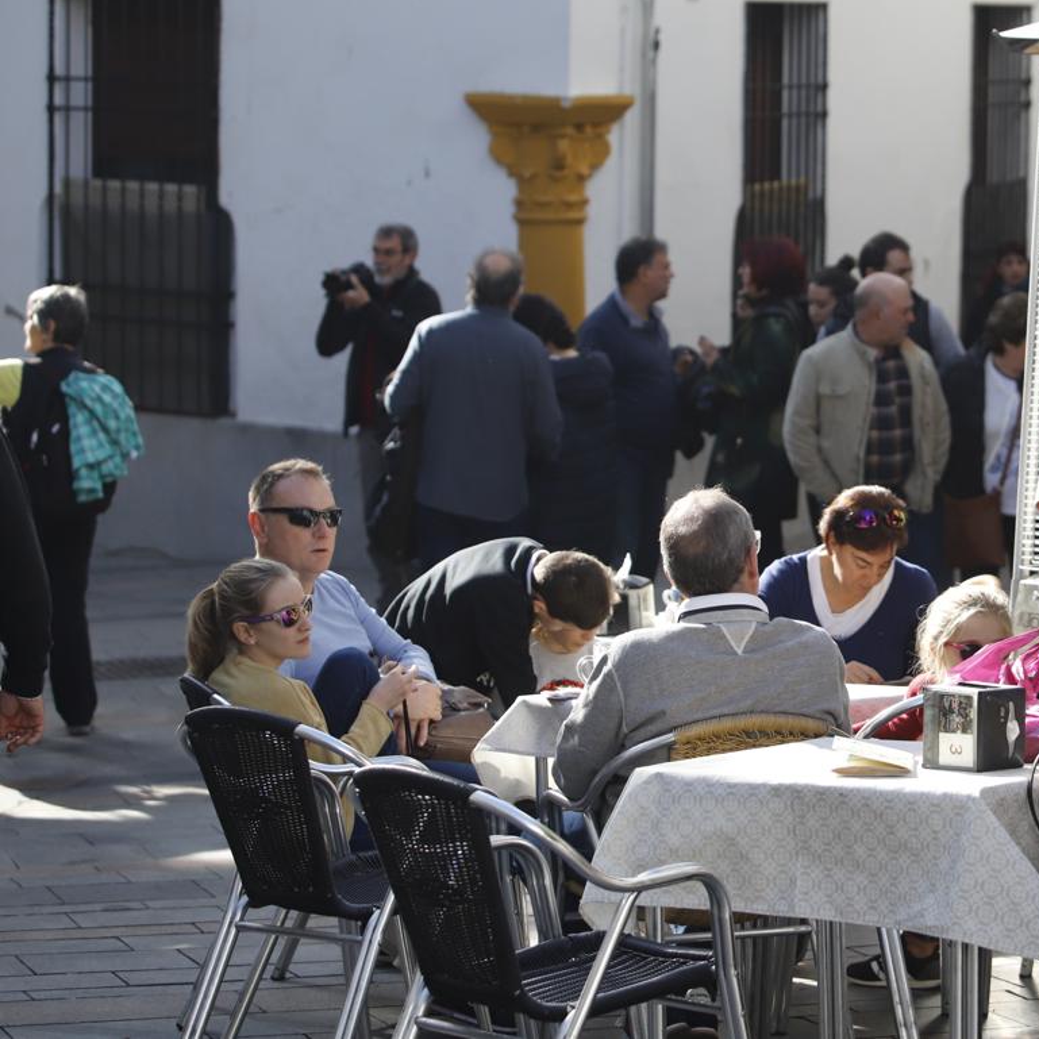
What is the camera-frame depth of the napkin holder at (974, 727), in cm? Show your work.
Edge pixels: (923, 726), (1025, 726)
True span across the view ≈ 19.6 cm
Span in pixels = 1025 - 923 = 102 px
Focal length ≈ 5170 px
Depth = focal length · true span / span in pixels = 5170 · 19.6 / 102 = 993.5 cm
